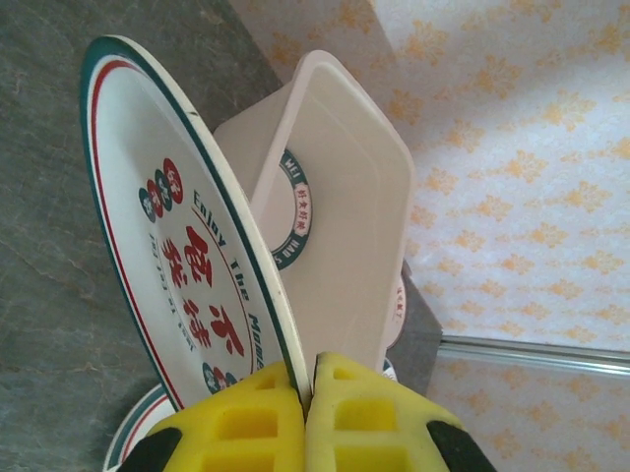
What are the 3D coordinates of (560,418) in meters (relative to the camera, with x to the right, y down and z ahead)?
(0.483, 0.350, 0.739)

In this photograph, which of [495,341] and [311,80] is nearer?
[311,80]

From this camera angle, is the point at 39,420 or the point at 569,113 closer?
the point at 39,420

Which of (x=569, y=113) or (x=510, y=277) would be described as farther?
(x=510, y=277)

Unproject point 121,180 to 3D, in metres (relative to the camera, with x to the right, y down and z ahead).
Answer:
(-0.077, -0.023, 0.158)

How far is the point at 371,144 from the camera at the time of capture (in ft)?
1.638

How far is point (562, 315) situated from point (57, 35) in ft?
2.907

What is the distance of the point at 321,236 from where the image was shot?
56.3cm

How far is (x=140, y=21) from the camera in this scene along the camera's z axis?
436 mm

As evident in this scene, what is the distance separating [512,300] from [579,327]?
0.429ft

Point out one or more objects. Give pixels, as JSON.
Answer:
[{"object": "lettered plate", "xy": [167, 226]}]

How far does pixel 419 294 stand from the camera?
2.886 ft

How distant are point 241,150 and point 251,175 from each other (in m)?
0.067

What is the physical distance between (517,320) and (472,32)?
60.4 cm

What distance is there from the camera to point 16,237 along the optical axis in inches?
13.27

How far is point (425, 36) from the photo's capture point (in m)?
0.466

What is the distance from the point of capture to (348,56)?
0.526 metres

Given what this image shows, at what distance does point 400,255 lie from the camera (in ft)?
1.541
